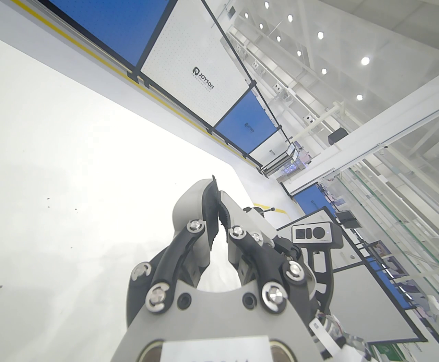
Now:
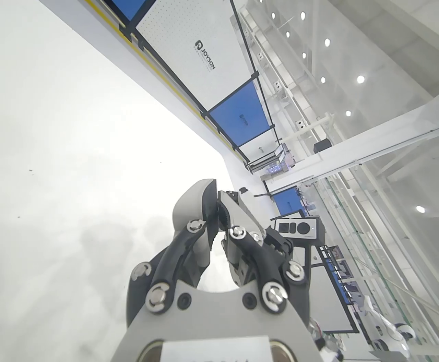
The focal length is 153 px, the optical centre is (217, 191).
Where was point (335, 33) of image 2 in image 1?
[327, 24]
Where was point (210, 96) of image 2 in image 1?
[213, 112]
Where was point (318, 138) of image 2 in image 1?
[331, 129]
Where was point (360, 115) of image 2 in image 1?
[374, 96]
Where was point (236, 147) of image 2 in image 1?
[246, 155]
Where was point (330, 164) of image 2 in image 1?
[350, 153]
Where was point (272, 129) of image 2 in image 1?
[280, 130]
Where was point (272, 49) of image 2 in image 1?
[266, 55]
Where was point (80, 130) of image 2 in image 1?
[105, 170]
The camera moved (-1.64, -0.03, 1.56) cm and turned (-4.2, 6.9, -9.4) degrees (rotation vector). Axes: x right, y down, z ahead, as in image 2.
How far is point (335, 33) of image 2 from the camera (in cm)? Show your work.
Match in image 1: (327, 24)
Lens distortion: too large to triangulate
Depth: about 329.4 cm
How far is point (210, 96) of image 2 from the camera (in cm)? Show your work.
Match in image 1: (213, 112)
Lens distortion: small
Corrected for the turn = (213, 112) rotated by (4.2, -6.9, 9.4) degrees = (209, 96)
Shift in x = 209 - 210 = -1 px, too small to triangulate
Depth: about 237.0 cm
